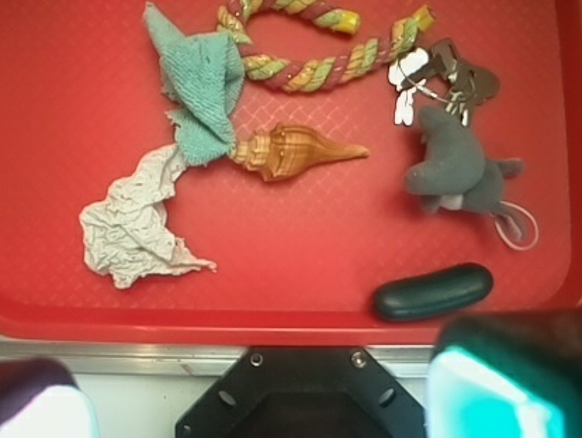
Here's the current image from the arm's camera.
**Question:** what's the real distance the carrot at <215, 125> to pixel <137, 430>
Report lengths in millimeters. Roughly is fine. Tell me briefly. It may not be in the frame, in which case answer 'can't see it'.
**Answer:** can't see it

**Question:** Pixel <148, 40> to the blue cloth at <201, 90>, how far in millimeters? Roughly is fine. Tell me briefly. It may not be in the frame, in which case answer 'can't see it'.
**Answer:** About 65 mm apart.

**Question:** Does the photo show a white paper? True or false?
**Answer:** true

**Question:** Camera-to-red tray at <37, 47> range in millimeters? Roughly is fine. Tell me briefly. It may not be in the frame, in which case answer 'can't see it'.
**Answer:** 283 mm, roughly.

